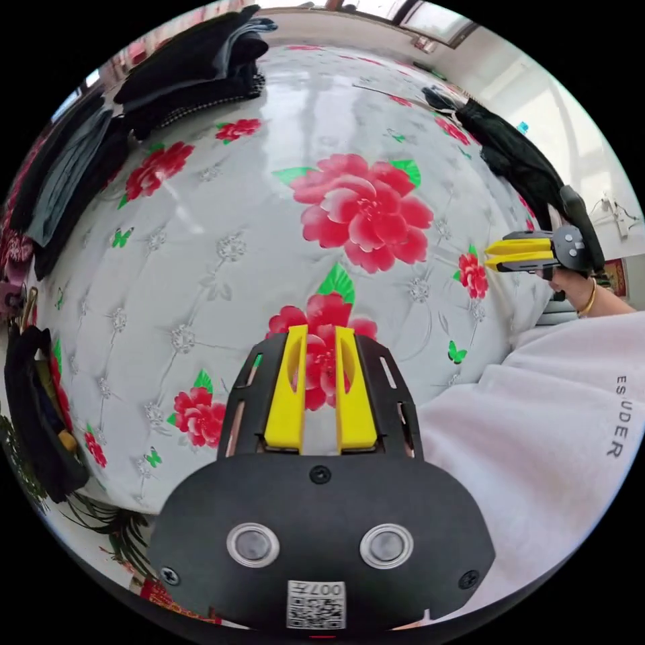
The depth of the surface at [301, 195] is 21 centimetres.
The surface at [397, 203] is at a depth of 23 centimetres.
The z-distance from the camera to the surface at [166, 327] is 18 centimetres.
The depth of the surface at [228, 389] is 19 centimetres.
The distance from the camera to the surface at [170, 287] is 18 centimetres.
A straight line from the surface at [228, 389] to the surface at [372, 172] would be 36 centimetres long.
